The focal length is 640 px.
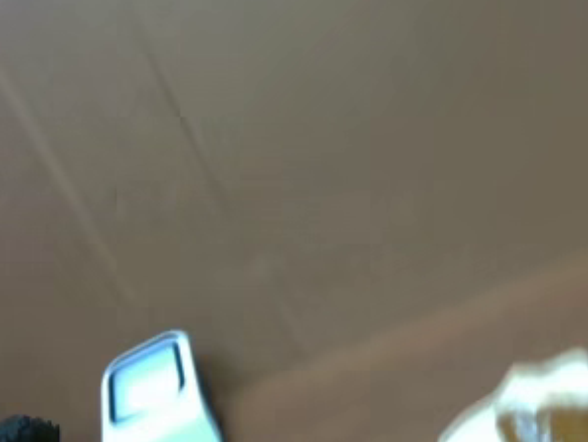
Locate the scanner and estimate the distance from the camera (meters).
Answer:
(157, 415), 0.558 meters

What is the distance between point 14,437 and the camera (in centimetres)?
9.1

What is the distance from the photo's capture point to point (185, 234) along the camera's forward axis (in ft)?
2.139

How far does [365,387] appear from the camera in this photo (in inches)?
22.06

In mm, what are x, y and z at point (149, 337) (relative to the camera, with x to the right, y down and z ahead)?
(-148, 122, 692)

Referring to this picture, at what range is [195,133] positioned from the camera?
620 millimetres

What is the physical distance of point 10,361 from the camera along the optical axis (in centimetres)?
72.8

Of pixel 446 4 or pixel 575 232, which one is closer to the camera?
pixel 446 4

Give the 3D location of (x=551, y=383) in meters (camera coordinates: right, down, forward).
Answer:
(0.144, 0.091, 0.345)

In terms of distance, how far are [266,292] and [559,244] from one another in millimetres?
293

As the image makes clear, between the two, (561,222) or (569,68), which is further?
(561,222)

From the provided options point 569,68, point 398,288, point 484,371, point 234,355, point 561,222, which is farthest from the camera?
point 234,355

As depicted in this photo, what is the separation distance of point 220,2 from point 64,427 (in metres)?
0.489

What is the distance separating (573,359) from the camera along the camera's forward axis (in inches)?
17.69

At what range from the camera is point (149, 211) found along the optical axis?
650 millimetres

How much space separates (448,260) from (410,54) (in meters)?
0.200

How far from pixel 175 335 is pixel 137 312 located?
0.046 metres

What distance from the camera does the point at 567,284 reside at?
54.5 cm
